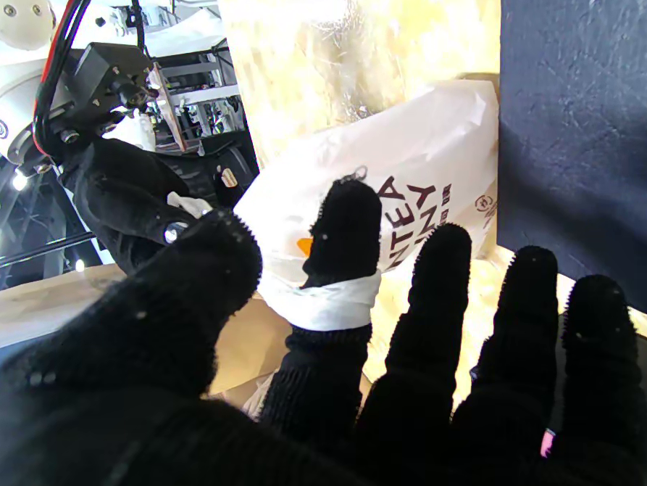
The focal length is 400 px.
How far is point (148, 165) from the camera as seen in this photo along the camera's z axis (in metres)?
0.31

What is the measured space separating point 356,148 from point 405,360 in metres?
0.08

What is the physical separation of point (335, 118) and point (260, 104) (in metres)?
0.29

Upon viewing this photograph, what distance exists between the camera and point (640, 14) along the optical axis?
109 millimetres

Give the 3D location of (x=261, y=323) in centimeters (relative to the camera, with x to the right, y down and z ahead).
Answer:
(-11.2, 15.0, 76.6)

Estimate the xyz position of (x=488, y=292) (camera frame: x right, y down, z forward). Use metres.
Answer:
(0.117, 0.035, 0.267)

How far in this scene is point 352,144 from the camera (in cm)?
15.6

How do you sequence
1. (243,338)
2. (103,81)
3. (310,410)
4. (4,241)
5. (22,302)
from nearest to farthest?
(310,410) → (103,81) → (243,338) → (22,302) → (4,241)

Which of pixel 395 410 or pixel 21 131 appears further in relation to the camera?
pixel 21 131

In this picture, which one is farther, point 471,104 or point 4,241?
point 4,241

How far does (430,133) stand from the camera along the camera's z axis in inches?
6.51

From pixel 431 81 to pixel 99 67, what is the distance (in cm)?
20.5

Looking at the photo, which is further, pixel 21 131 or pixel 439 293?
pixel 21 131

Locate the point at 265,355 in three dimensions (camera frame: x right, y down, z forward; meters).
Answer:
(-0.094, 0.189, 0.682)

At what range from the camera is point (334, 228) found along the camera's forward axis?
0.355 ft

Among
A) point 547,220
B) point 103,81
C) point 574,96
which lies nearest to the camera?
point 574,96

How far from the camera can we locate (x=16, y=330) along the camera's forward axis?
80.5 centimetres

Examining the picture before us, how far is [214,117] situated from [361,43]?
14.057 ft

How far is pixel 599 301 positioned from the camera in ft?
0.33

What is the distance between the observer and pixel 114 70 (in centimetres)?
26.1

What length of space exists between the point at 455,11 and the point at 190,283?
22.1 centimetres

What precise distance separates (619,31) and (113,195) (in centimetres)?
27.3

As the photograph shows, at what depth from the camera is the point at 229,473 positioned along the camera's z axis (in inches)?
2.03
